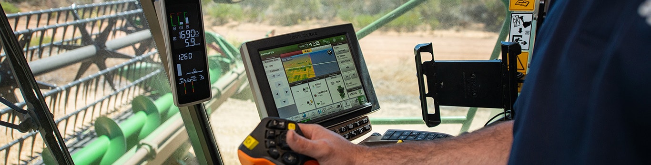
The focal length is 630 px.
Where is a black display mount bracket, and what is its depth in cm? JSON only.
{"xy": [467, 82], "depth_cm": 139.3}
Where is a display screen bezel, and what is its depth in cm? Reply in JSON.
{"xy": [304, 38], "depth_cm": 132.9}
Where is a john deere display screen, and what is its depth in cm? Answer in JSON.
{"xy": [311, 75], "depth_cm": 132.6}
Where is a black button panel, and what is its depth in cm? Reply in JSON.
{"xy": [412, 135], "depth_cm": 138.1}
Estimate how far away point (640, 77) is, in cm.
68.5
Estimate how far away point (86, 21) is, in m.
1.425
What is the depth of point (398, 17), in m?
1.827
